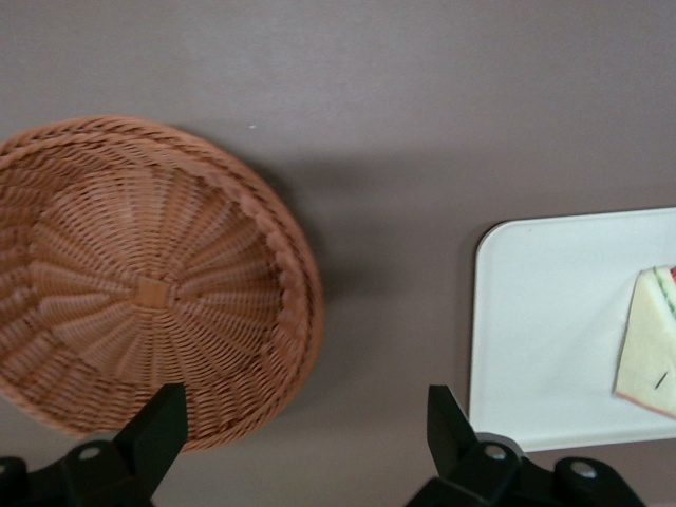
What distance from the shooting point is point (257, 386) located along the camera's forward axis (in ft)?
1.23

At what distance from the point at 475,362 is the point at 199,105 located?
0.35 metres

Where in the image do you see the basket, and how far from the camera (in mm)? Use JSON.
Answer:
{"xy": [148, 286], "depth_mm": 358}

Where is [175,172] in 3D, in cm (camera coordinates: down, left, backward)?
(-6.9, 13.1, -32.5)

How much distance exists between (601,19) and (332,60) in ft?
0.69

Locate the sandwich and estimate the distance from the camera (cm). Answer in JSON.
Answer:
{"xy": [649, 348], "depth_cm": 38.8}

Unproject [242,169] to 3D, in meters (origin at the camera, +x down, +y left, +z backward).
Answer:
(-0.062, 0.068, -0.284)

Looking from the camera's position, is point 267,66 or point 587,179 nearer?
point 267,66

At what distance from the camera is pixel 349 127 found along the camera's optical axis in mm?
335

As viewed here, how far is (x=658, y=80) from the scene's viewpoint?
1.097 ft

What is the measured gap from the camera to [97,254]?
34.7 cm

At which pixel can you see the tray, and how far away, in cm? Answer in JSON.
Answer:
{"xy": [548, 326], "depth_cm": 40.6}

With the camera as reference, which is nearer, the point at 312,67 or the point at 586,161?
the point at 312,67

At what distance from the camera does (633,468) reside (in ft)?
1.57

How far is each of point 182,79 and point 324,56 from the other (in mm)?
112

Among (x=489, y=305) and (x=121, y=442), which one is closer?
(x=121, y=442)

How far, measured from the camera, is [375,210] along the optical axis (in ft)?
1.18

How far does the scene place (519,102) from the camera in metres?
0.34

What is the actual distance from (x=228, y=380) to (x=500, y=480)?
0.34 meters

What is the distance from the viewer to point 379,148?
0.34 metres
